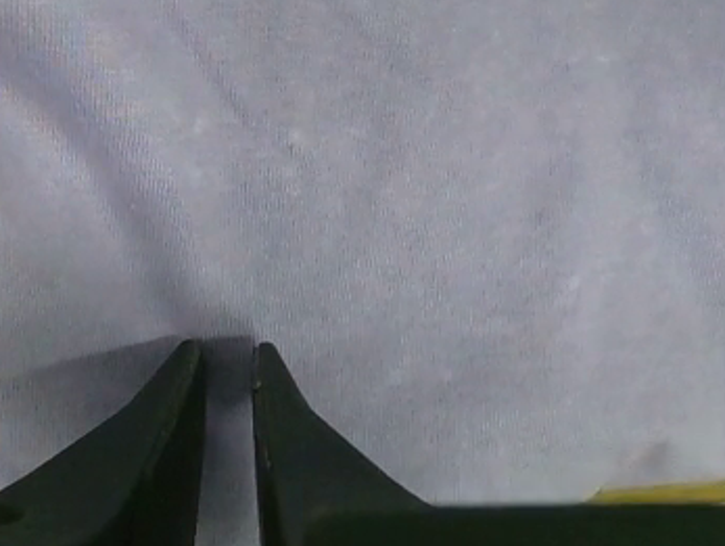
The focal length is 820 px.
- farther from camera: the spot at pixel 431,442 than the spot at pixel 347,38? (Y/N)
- Y
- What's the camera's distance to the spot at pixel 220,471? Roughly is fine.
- 16 centimeters
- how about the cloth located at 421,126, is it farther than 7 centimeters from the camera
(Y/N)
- Y
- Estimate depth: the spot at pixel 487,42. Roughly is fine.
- 15 centimeters
